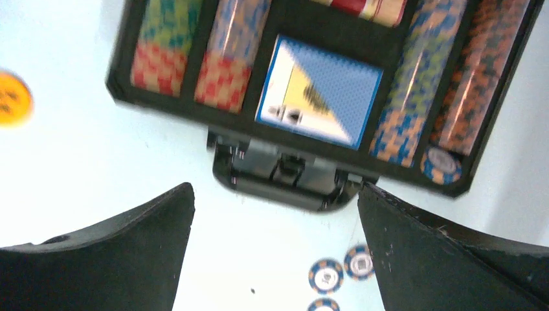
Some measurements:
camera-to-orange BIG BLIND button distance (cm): 26.5
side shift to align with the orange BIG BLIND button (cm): left by 25.0
